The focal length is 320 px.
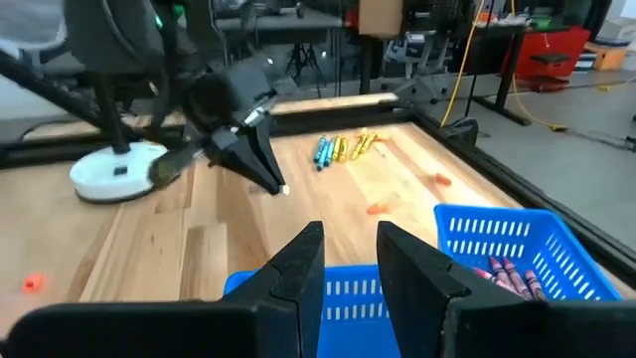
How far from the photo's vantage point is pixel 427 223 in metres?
0.380

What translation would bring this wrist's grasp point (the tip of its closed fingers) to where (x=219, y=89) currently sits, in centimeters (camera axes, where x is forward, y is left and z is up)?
(16.4, 10.0, 9.3)

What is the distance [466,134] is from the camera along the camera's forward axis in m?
0.555

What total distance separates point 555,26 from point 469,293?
134.30 inches

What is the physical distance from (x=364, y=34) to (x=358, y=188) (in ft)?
6.469

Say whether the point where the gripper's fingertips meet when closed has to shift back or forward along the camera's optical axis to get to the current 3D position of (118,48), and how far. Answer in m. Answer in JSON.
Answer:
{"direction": "forward", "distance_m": 0.113}

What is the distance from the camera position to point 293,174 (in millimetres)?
477

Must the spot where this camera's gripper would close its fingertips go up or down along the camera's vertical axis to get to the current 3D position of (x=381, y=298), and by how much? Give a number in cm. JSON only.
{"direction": "down", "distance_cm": 7.9}

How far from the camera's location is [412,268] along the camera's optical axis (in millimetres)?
73

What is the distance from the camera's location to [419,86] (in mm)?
3347

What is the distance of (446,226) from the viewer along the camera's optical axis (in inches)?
12.11

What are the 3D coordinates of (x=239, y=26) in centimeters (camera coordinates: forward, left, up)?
(85.8, 22.7, 40.6)

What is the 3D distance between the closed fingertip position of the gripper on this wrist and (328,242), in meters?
0.251

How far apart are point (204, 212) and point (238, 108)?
0.581 ft

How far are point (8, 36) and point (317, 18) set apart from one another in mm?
757

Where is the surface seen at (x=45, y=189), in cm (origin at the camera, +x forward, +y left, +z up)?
(44.1, 38.7, -1.6)

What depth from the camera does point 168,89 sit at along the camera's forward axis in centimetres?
29.3

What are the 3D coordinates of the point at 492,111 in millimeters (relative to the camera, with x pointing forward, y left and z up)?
(2976, -1558, 614)

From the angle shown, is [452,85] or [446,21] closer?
[446,21]

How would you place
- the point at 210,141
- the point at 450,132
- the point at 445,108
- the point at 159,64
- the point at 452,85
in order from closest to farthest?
the point at 159,64 < the point at 210,141 < the point at 450,132 < the point at 445,108 < the point at 452,85

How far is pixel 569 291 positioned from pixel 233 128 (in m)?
0.328

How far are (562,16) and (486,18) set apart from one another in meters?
2.175

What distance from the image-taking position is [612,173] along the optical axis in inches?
80.82

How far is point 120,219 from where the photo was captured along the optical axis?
0.387 meters

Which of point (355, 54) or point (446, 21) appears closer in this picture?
point (446, 21)

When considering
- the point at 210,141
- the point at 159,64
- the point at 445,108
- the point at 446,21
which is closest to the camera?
the point at 159,64
